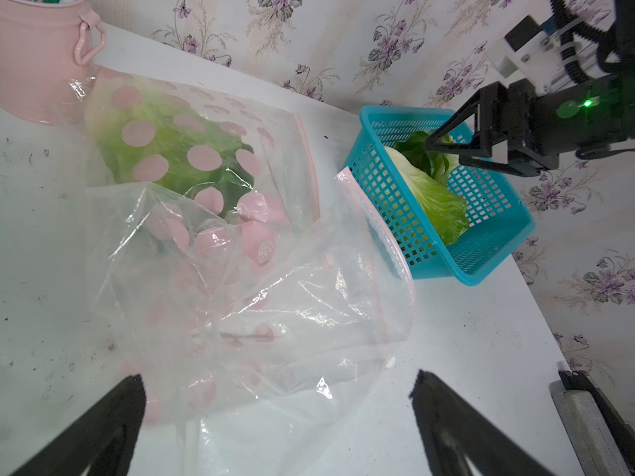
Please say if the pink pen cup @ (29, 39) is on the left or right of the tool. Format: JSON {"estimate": "left"}
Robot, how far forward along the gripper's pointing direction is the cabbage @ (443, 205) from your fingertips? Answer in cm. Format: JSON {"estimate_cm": 31.1}
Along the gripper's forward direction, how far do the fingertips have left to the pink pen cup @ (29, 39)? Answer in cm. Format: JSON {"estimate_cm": 19.4}
